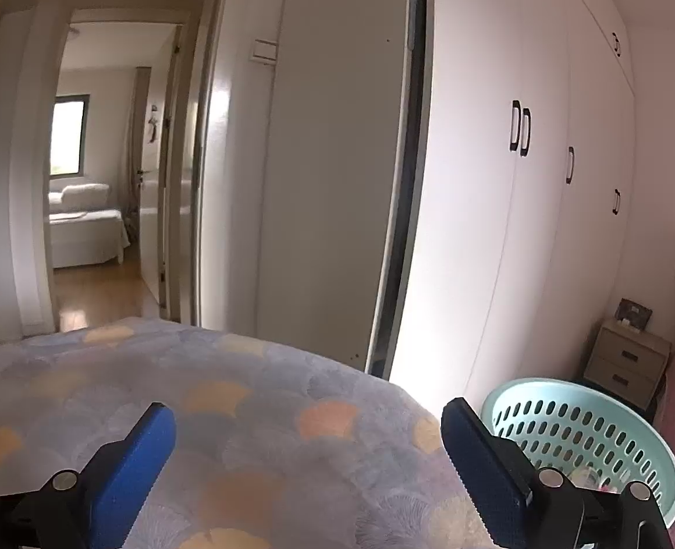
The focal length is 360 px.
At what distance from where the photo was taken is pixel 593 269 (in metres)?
1.432

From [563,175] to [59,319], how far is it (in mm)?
2967

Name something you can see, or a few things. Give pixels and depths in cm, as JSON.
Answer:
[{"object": "open doorway", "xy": [100, 186], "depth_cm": 389.2}, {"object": "basket", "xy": [589, 429], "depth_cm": 36.7}, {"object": "bare blue-grey blanket", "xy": [252, 447], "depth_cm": 22.6}]

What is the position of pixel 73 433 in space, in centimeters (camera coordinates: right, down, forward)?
(-19.3, 11.3, 19.0)

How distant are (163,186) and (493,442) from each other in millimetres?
2443

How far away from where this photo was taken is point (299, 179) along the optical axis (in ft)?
2.892

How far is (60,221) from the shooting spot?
9.236 ft

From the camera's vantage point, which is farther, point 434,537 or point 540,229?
point 540,229

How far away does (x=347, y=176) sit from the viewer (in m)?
0.713

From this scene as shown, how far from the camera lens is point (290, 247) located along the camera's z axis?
3.086ft

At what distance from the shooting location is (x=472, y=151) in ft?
2.091

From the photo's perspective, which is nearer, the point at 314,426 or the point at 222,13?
the point at 314,426

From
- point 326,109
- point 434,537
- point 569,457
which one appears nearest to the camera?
point 434,537

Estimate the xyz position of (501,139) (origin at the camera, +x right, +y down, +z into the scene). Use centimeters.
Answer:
(36.6, -30.4, 69.6)

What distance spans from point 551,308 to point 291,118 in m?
1.089

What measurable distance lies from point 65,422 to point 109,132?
5460 millimetres

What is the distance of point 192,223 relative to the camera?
1.003 meters

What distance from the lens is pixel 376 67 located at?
61.0cm
